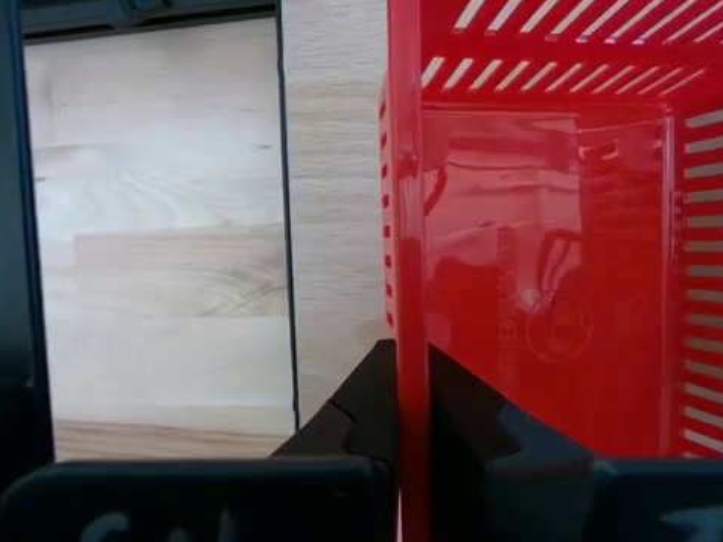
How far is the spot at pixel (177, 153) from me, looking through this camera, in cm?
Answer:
23.5 cm
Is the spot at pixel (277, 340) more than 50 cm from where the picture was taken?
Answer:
no
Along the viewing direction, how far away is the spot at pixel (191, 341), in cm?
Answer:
24.2 cm
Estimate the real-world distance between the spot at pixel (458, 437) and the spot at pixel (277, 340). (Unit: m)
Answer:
0.178 m
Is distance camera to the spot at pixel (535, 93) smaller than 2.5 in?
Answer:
no
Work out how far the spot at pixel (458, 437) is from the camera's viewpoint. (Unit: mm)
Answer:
67 mm
